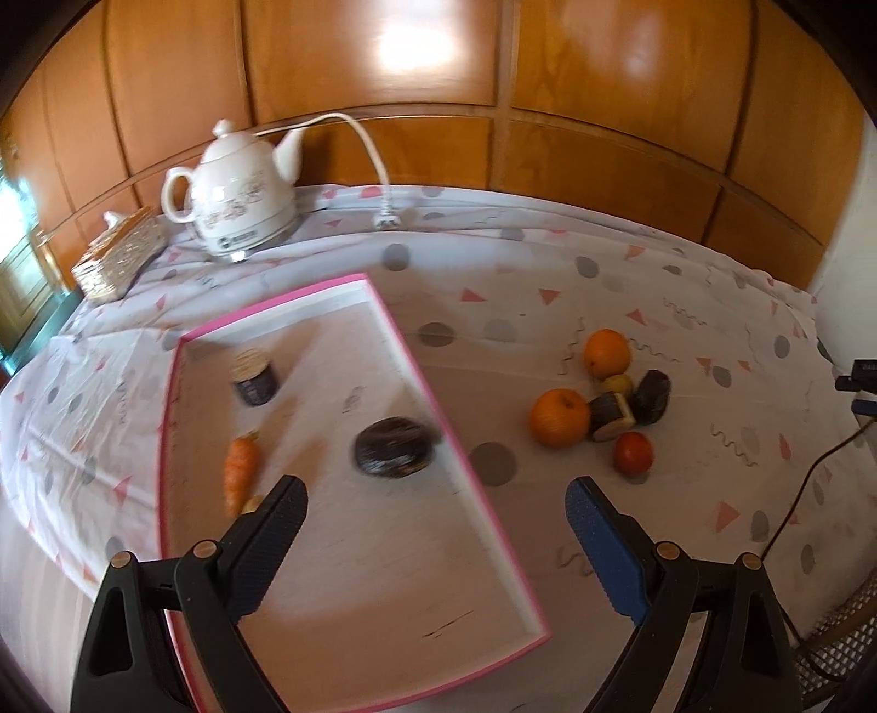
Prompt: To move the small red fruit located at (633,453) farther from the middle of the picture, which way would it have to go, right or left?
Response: right

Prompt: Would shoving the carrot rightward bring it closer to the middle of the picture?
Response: yes

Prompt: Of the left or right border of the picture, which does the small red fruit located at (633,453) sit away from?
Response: left

